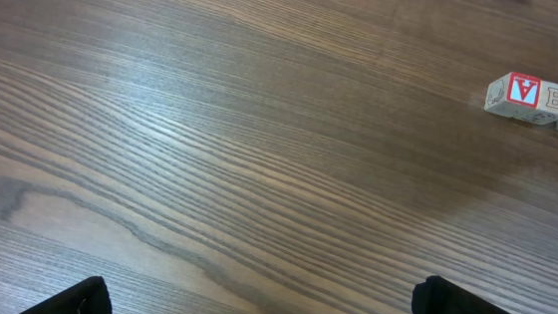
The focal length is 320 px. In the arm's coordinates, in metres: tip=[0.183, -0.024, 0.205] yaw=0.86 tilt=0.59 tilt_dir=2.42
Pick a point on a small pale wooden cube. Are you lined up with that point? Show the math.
Small pale wooden cube: pixel (552, 109)
Spot straight below the gripper: (263, 245)
Error right in the image ≈ 0.268 m
Error up in the image ≈ 0.130 m
Image right, in the arm's axes = (cos(yaw), sin(yaw)) = (cos(0.86), sin(0.86)) = (0.652, 0.758)
Image up, in the arm's axes = (-sin(yaw), cos(yaw)) = (-0.758, 0.652)
Move = error right × image right + error up × image up = 0.268 × (0.652, 0.758) + 0.130 × (-0.758, 0.652) = (0.076, 0.288) m
Goal = tip + move = (0.183, -0.024) + (0.076, 0.288) = (0.259, 0.264) m
Distance to move = √(0.076² + 0.288²) = 0.298 m
Lined up (within 0.02 m)? 0.298 ≥ 0.02, so no
